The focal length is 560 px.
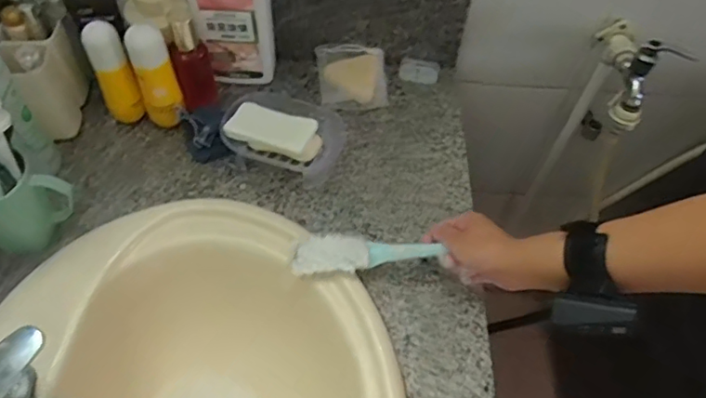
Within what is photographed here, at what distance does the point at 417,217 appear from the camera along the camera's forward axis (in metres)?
0.696

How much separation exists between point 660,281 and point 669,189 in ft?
2.343

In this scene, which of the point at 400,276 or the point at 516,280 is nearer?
the point at 516,280

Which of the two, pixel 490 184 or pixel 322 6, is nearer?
pixel 322 6

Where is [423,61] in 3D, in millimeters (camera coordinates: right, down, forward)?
(103, -201, 825)

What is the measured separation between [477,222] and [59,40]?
0.545 metres

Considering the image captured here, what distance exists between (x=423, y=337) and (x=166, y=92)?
1.414ft

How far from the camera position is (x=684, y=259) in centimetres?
42.9

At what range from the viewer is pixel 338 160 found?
738mm

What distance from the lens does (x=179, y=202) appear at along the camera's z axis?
26.59 inches

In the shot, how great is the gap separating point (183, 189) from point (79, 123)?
0.556 ft

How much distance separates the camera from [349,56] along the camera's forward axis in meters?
0.788

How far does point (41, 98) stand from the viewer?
2.095 feet

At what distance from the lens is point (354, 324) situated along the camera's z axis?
60.8 cm

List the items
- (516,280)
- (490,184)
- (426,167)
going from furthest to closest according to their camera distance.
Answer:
(490,184) > (426,167) > (516,280)

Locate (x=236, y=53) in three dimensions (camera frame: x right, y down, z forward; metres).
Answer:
(-0.157, -0.196, 0.756)

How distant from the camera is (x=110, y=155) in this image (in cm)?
72.5

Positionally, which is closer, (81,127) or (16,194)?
(16,194)

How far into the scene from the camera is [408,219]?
69.3 cm

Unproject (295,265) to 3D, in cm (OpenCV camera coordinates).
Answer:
(-6.5, 7.5, 63.8)

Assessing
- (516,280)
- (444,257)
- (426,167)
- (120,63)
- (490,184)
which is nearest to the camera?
(516,280)

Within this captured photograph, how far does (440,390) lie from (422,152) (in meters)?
0.309

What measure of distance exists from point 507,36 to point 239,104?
1.294 feet
